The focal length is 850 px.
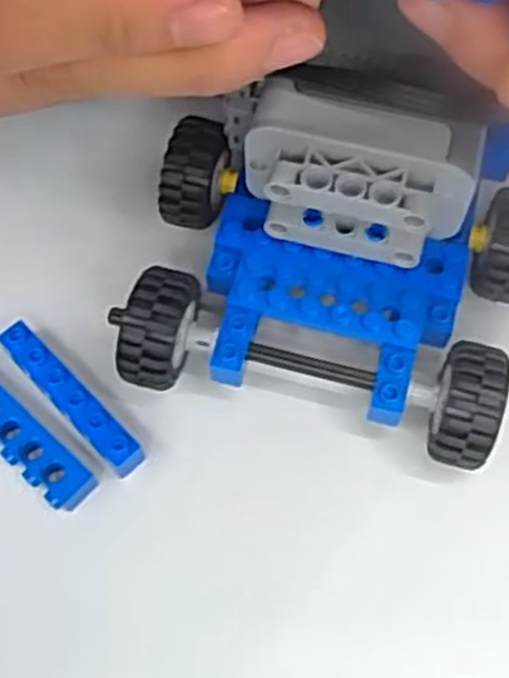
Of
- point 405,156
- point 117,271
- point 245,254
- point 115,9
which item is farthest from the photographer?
point 117,271

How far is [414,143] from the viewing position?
19.4 cm

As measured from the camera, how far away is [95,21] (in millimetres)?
137

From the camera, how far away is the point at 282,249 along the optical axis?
0.698 ft

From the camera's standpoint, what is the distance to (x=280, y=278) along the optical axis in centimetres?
21.2

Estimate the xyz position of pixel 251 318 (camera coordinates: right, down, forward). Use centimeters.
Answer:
(-0.1, -0.5, 20.9)

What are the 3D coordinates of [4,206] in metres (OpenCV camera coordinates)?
(-0.072, -0.038, 0.245)

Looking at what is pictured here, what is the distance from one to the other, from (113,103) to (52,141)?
2.2 cm

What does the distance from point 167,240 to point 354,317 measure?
64mm

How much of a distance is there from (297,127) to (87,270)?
76mm

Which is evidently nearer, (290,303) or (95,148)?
(290,303)

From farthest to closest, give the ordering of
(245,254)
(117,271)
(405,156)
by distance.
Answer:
(117,271), (245,254), (405,156)

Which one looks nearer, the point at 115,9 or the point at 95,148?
the point at 115,9

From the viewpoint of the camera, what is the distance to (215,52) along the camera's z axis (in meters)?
0.155

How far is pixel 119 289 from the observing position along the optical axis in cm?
23.6

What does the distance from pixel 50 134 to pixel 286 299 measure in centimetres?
9.7

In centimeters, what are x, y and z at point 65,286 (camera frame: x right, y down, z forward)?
(-5.2, -1.4, 23.5)

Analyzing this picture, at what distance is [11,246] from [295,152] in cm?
9.0

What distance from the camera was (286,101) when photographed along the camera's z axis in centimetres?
19.9

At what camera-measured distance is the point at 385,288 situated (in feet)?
0.686

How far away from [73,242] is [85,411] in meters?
0.054

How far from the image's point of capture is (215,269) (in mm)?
215

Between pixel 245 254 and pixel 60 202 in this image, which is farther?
pixel 60 202
